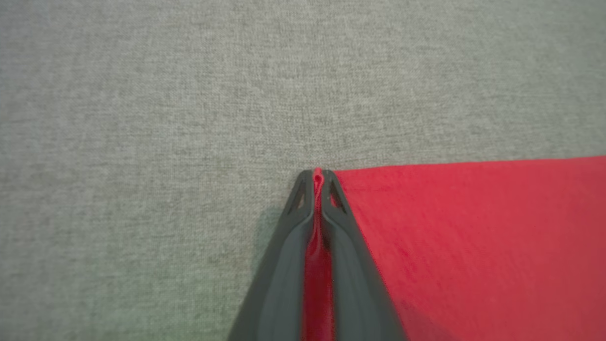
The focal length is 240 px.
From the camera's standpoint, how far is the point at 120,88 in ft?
0.311

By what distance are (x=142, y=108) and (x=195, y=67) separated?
2.6cm

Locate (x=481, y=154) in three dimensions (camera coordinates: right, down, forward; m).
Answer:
(0.074, -0.007, 0.097)

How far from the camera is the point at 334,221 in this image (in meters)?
0.075

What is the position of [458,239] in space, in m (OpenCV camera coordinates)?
(0.057, 0.025, 0.088)

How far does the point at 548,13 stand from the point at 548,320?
16.3 centimetres

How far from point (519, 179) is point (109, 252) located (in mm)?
157

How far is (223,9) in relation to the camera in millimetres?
109

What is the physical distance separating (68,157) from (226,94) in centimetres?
6.2

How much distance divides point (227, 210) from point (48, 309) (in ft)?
0.213

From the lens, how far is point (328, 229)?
0.248 ft

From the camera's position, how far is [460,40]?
11.4 cm

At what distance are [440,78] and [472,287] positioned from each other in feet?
0.283

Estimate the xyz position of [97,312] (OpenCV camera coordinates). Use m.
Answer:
(-0.066, 0.046, 0.075)

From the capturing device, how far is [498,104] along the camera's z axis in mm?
105

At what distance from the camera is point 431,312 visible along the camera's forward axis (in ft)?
0.265

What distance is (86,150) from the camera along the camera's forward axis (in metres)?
0.087

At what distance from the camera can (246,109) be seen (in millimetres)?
95

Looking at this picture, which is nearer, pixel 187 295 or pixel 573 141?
pixel 187 295
